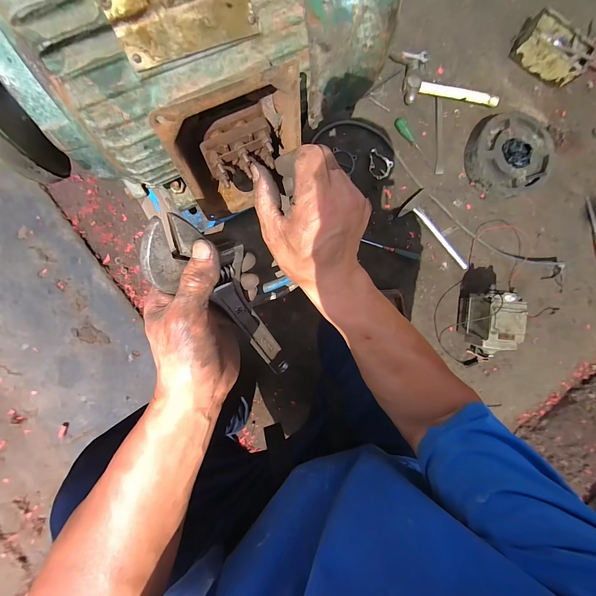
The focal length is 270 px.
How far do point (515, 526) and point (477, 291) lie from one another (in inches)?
31.27

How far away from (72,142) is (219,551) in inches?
17.64

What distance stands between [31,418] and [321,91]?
97.7 cm

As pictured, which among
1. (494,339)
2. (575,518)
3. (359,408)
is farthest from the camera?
(494,339)

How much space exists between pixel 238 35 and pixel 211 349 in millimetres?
206

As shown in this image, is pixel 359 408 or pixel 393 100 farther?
pixel 393 100

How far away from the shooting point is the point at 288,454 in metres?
0.422

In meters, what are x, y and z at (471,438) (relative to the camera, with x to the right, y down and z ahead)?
(0.166, 0.134, 0.255)

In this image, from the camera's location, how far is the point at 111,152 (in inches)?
7.54

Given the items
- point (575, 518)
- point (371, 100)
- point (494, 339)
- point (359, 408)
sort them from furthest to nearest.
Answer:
point (371, 100) > point (494, 339) > point (359, 408) > point (575, 518)

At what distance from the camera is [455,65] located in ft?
2.877

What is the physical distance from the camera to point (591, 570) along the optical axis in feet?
0.527

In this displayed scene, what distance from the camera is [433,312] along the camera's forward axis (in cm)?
83.8

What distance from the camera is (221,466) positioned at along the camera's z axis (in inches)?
15.27

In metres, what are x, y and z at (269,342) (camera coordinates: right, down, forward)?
(-0.037, 0.058, 0.344)

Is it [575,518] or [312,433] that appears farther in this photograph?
[312,433]

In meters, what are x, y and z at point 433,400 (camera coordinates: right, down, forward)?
(0.148, 0.111, 0.291)

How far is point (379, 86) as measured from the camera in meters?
0.826

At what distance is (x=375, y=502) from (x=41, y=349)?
84.7 centimetres

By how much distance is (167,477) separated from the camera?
20.6 centimetres

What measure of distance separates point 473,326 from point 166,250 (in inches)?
33.00

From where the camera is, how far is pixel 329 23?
18.4 cm

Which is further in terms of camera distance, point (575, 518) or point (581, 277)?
point (581, 277)
